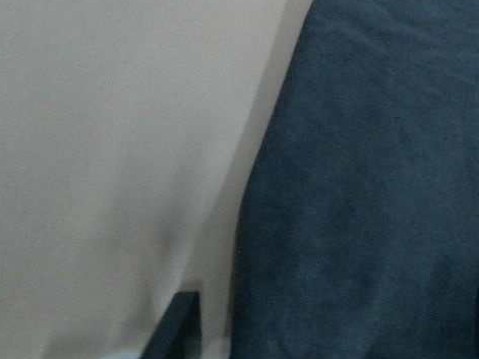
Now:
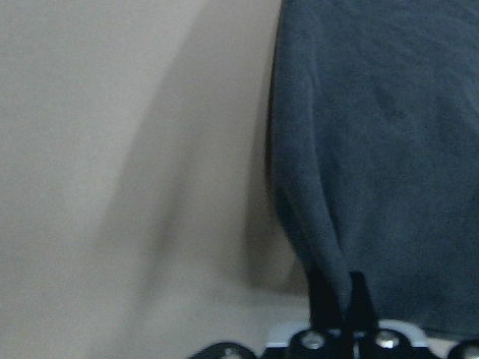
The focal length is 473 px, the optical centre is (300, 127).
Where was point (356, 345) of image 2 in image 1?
out of view
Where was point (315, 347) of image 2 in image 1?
out of view
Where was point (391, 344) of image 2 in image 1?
out of view
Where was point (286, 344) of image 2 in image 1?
out of view
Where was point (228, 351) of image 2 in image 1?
out of view
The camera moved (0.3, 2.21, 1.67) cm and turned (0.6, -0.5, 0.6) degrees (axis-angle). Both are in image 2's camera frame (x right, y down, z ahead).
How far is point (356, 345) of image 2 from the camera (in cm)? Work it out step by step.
Same point in image 1: out of view, so can't triangulate
Depth ≈ 11.4 cm
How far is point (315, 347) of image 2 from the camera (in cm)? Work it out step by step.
Same point in image 1: out of view, so can't triangulate
Depth ≈ 10.9 cm
